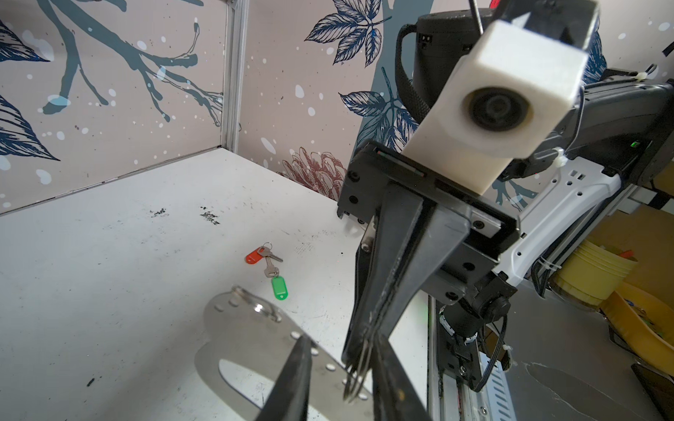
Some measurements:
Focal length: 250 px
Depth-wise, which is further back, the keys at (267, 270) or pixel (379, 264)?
The keys at (267, 270) sits farther back.

